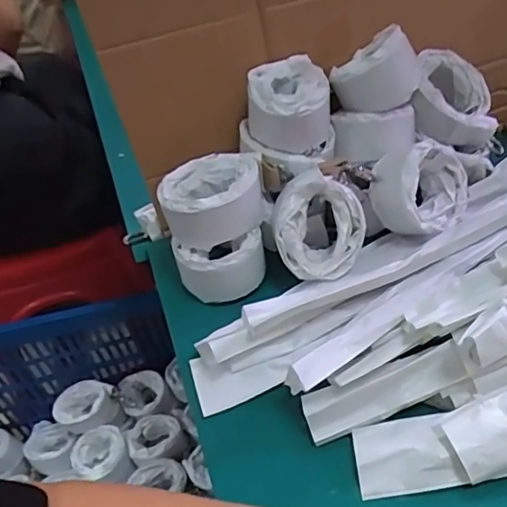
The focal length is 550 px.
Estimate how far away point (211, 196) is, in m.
0.507
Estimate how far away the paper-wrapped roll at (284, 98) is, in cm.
54.9
